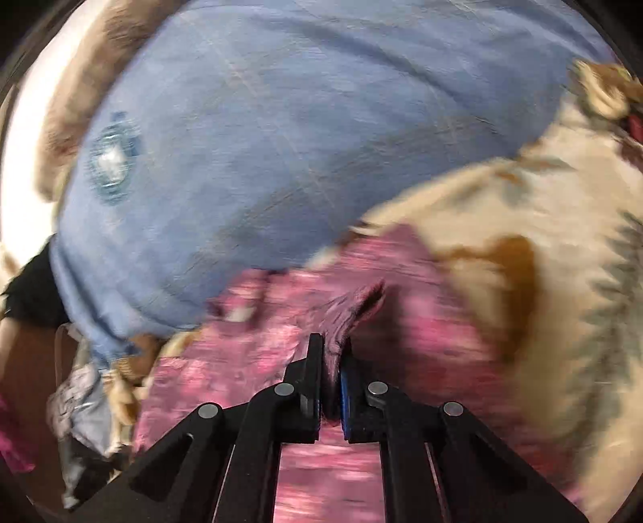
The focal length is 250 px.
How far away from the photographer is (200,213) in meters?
0.267

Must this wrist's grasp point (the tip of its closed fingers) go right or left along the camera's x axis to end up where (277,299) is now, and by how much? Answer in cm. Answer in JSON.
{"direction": "left", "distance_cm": 5.3}

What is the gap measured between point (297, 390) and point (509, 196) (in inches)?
9.42

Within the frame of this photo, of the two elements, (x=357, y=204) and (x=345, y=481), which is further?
(x=357, y=204)

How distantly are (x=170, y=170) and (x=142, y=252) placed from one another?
0.138 meters

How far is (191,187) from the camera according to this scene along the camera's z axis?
0.253 metres

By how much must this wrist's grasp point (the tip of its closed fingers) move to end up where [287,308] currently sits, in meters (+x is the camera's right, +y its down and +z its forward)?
(-0.040, -0.003, 0.110)

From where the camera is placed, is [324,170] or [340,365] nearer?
[340,365]

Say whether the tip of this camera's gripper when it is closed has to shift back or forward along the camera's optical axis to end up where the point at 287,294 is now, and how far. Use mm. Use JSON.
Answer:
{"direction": "forward", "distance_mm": 124}

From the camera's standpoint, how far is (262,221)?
26.8 centimetres

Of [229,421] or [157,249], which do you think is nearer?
[229,421]

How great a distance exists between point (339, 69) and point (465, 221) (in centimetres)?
19.4

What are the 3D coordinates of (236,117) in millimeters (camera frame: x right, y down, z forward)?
(-98, -170, 216)

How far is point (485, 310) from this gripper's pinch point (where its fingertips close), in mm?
105

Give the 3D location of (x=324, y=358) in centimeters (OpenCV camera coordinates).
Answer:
(-0.1, 3.6, 10.2)

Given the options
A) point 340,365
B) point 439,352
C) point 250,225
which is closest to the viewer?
point 340,365

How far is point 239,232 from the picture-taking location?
10.85 inches

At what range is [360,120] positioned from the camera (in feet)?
0.691

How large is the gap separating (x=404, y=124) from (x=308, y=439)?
0.864 ft

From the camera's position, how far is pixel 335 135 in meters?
0.220

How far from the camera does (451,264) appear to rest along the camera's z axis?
178mm

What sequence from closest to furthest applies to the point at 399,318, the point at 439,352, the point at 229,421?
1. the point at 229,421
2. the point at 439,352
3. the point at 399,318

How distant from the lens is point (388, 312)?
162mm

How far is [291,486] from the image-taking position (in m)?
0.125

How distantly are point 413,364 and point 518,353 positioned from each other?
68 millimetres

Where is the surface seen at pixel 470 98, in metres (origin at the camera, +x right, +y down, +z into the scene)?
(0.155, -0.190, 0.181)

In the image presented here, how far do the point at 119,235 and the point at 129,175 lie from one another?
102 millimetres
